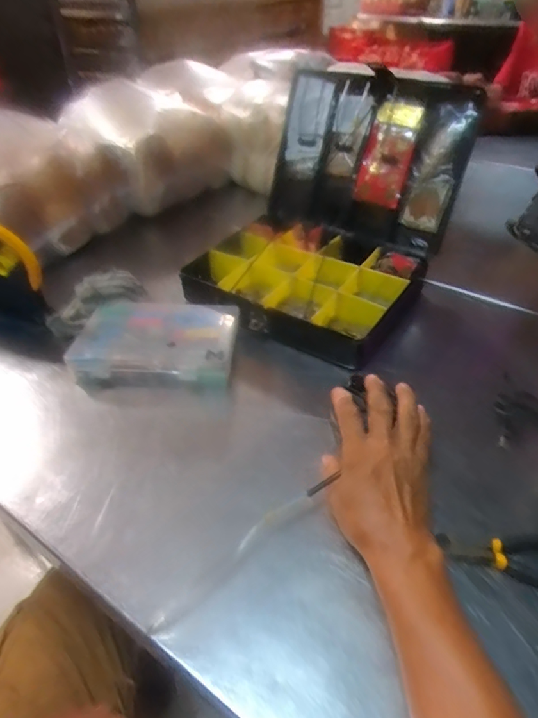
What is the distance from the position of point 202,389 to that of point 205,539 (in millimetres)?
179

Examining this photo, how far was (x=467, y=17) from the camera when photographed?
2128 millimetres

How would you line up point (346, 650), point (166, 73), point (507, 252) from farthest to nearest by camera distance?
point (507, 252)
point (166, 73)
point (346, 650)

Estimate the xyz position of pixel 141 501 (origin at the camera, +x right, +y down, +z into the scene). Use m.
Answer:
(-0.122, 0.137, 0.442)

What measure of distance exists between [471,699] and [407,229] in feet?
1.92

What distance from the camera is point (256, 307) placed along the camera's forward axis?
0.60 meters

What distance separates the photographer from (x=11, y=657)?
50.7 cm

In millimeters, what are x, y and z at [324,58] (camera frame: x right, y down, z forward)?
(138, -750, 1148)

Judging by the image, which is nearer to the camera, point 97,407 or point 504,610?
point 504,610

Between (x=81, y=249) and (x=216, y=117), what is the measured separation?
1.172ft

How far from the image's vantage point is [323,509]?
1.375 feet

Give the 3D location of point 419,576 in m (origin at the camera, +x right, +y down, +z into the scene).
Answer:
(0.110, 0.158, 0.334)

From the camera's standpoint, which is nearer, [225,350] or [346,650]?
[346,650]

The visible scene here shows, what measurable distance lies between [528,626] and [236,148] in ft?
2.74

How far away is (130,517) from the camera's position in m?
0.43

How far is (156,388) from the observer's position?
53.4 cm

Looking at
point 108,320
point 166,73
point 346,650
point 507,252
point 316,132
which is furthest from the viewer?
point 507,252

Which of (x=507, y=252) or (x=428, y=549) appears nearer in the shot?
(x=428, y=549)

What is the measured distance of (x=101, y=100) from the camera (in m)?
0.79

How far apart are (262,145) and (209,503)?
70.0 centimetres

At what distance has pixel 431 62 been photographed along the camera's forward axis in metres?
2.13

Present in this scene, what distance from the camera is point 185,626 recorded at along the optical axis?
1.165 feet

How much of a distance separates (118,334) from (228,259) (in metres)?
0.19
